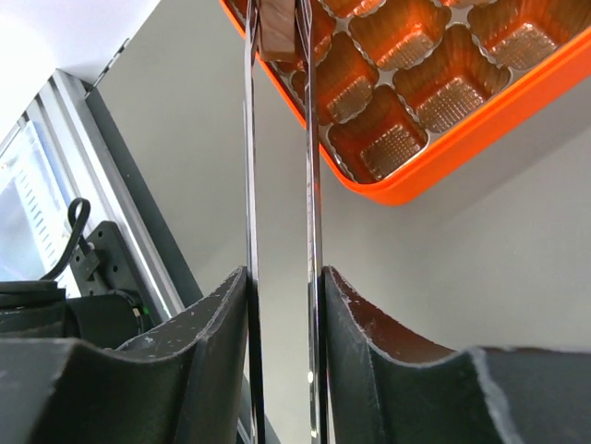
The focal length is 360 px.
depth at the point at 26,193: 42.1 cm
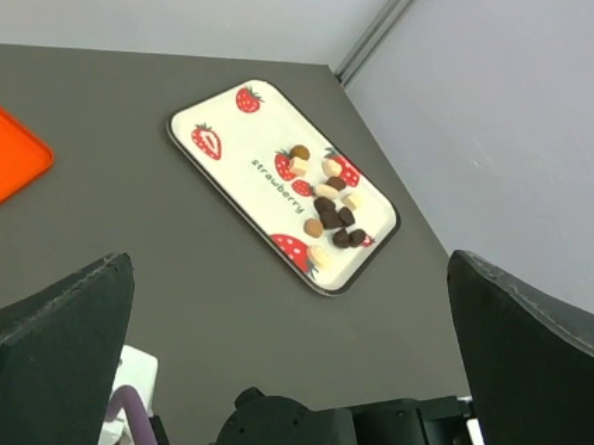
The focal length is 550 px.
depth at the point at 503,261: 94.4 cm
